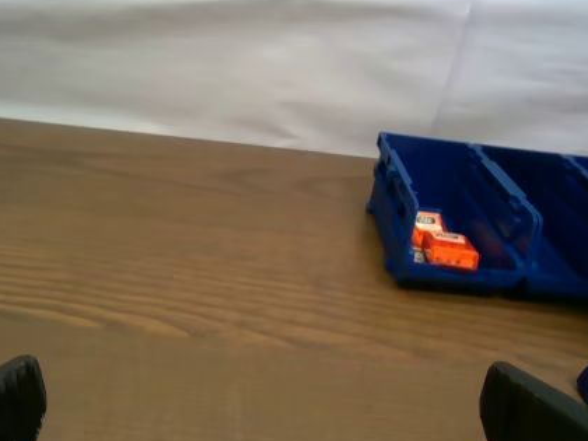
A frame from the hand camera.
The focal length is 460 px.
1. How far from the camera would you say the spot at pixel (x=473, y=370) is?
[A] 13 inches
[B] 7 inches
[C] 3 inches
[D] 26 inches
A
2. Which is farther out, the spot at pixel (x=270, y=3) or the spot at pixel (x=375, y=324)?
[A] the spot at pixel (x=375, y=324)
[B] the spot at pixel (x=270, y=3)
B
3. Give me the depth of the spot at pixel (x=151, y=307).
[A] 13 inches
[B] 4 inches
[C] 8 inches
[D] 6 inches
A
4. What's the range from the camera to the spot at pixel (x=238, y=193)?
[A] 20 inches
[B] 33 inches
A
5. how far the spot at pixel (x=473, y=370) from the spot at pixel (x=375, y=324)
[A] 3 inches
[B] 1 inch
[C] 2 inches
A
6. Give me the depth of the spot at pixel (x=395, y=23).
[A] 5 inches
[B] 46 inches
[C] 10 inches
[D] 21 inches
D
